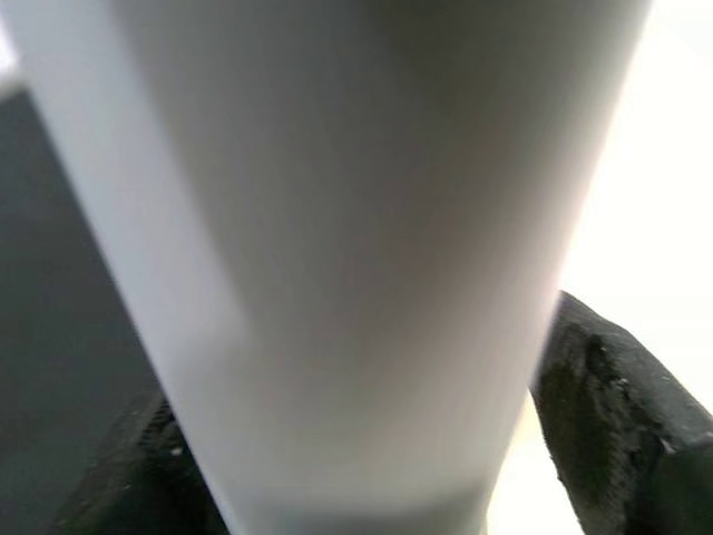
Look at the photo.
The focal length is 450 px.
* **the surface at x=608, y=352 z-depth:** 6.6 cm
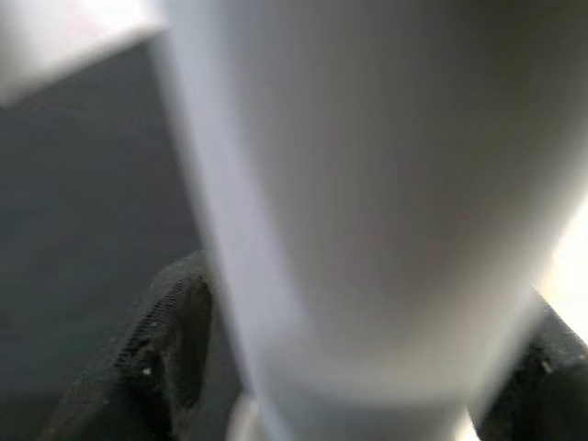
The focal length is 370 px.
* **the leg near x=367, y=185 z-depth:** 6.2 cm
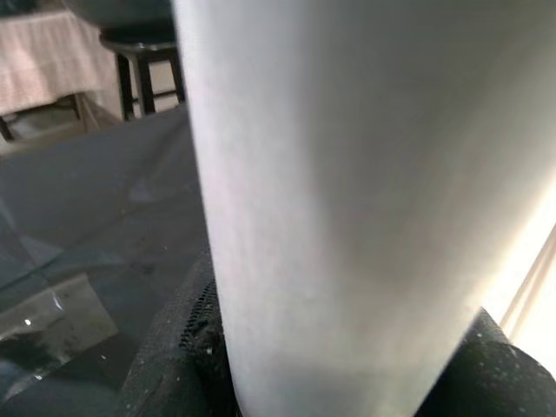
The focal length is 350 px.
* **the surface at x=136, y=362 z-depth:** 6.0 cm
